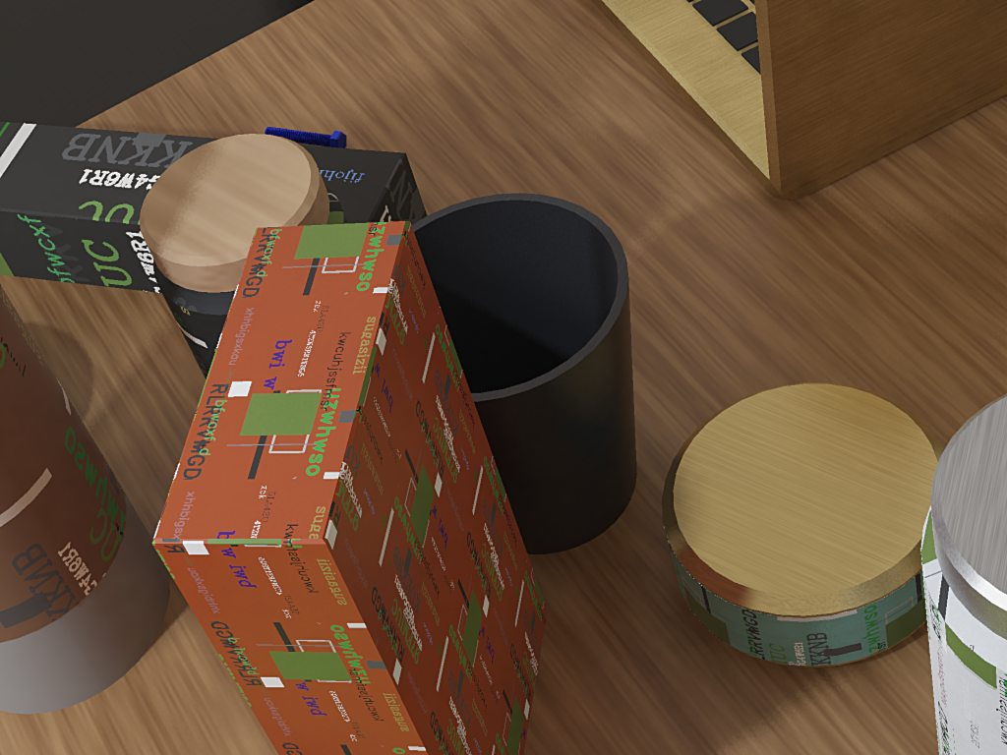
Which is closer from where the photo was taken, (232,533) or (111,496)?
(232,533)

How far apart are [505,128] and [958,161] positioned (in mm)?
174

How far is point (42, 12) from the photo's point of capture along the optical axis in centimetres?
252.0

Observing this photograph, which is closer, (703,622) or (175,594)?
(703,622)

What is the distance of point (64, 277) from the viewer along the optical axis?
0.730 metres

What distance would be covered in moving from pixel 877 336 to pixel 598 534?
0.383ft

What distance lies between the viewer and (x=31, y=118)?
237.1cm

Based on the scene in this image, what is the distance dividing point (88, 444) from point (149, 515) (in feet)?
0.254

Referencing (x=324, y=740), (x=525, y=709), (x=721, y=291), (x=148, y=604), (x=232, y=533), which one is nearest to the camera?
(x=232, y=533)

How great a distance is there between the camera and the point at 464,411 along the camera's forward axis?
0.501 metres

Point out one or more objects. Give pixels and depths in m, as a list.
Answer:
- can [803, 523]: 0.542 m
- bolt [311, 137]: 0.750 m

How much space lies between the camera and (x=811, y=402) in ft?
1.870

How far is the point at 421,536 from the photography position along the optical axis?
462 millimetres

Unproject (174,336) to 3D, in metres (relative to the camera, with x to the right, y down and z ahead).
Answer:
(-0.121, -0.015, 0.700)

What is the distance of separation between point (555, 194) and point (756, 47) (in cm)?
9.5

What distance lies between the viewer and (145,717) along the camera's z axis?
0.591 metres

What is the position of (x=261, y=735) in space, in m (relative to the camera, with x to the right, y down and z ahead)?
(-0.074, 0.109, 0.577)

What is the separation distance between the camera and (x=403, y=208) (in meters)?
0.684
